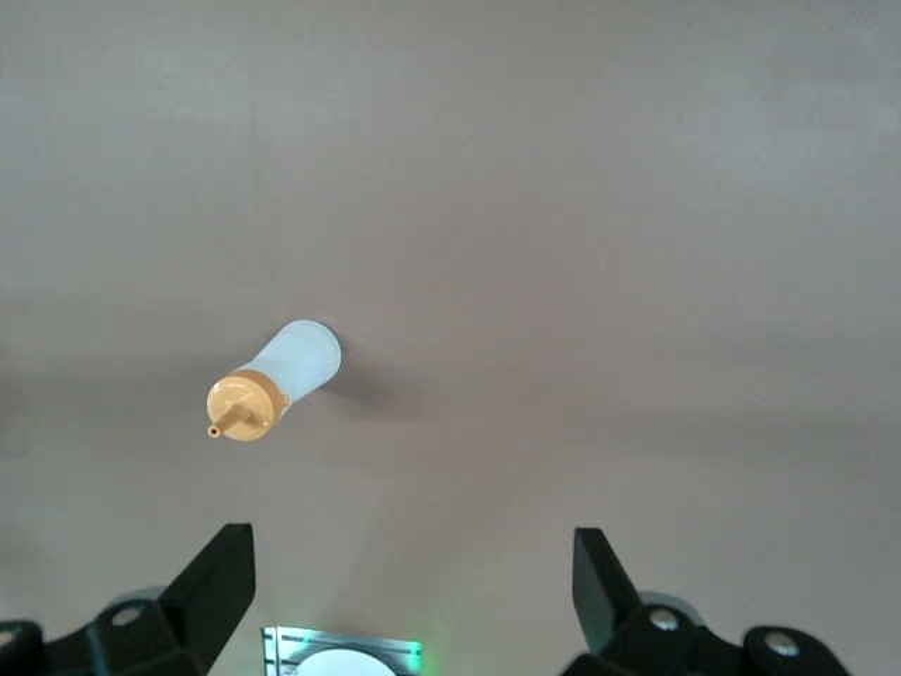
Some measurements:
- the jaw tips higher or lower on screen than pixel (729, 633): higher
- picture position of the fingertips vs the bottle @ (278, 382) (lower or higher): lower
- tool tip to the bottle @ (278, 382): 29.8 centimetres
